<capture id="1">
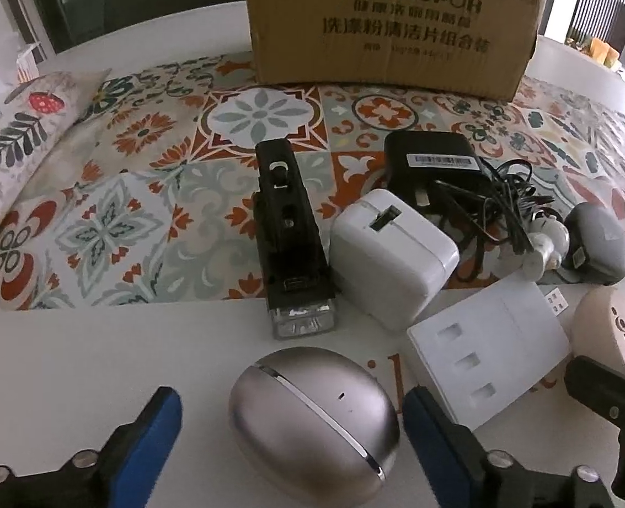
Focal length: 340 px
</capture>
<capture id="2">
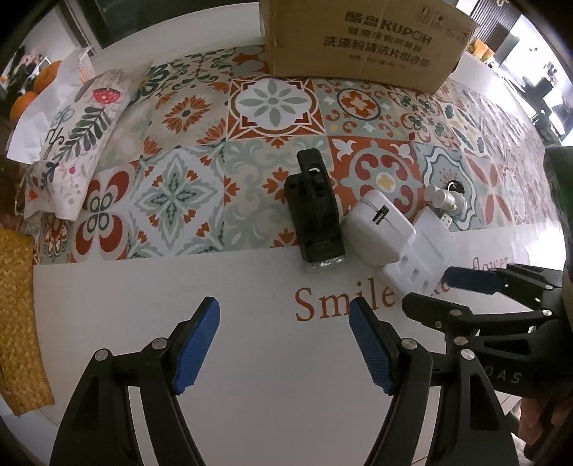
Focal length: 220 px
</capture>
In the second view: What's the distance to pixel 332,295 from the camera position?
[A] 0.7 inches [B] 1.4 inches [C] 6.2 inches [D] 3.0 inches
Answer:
C
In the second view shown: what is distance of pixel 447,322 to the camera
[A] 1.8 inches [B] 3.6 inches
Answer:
B
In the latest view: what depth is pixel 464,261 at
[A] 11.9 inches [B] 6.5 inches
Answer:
B
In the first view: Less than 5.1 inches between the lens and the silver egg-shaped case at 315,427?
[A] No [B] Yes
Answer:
B
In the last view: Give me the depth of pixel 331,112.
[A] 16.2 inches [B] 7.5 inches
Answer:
B
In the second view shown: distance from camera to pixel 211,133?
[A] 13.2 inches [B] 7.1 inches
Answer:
B
